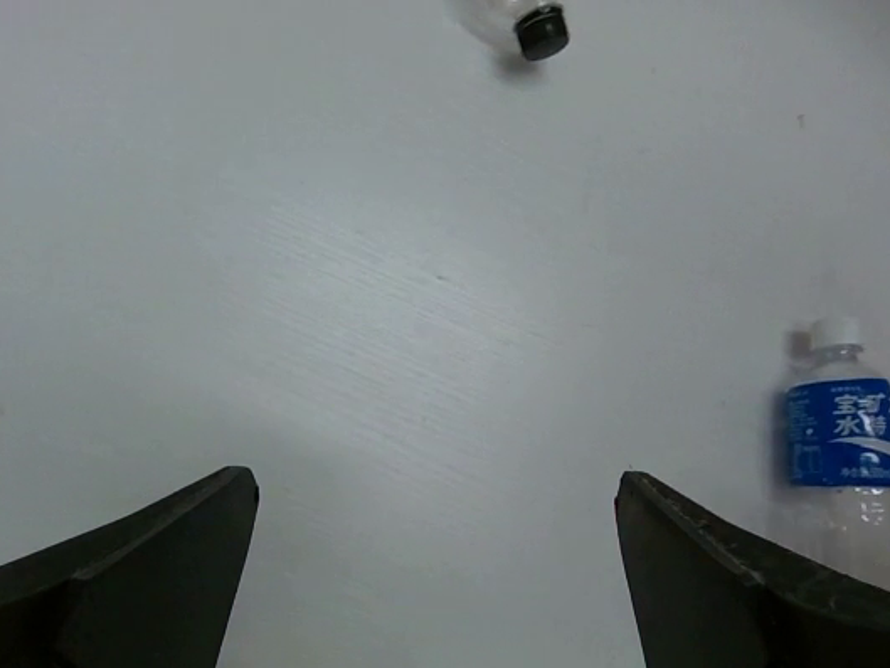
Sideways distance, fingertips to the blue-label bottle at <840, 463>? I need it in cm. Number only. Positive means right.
24.7

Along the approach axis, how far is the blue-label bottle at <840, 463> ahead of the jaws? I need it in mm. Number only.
156

